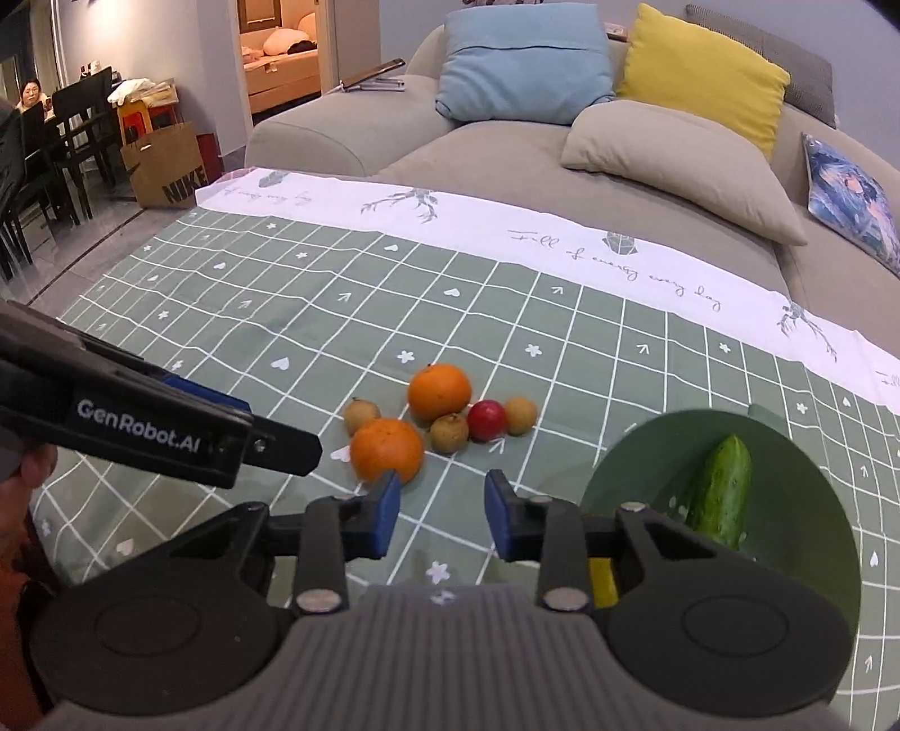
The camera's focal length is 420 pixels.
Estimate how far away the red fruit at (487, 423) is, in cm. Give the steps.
Physical size ≈ 2.7 cm
Edge pixels: (482, 401), (491, 439)
Apparent size = √((491 - 482)² + (439 - 401)²) = 39 px
Distance from the camera = focal length · physical size / apparent size = 420 · 2.7 / 39 = 29.1 cm
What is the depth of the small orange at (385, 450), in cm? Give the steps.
Physical size ≈ 4.6 cm
Edge pixels: (349, 448), (423, 453)
Apparent size = √((423 - 349)² + (453 - 448)²) = 74 px
Distance from the camera = focal length · physical size / apparent size = 420 · 4.6 / 74 = 26.1 cm
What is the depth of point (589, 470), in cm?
27.6
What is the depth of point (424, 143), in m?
0.795
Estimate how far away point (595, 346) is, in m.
0.359
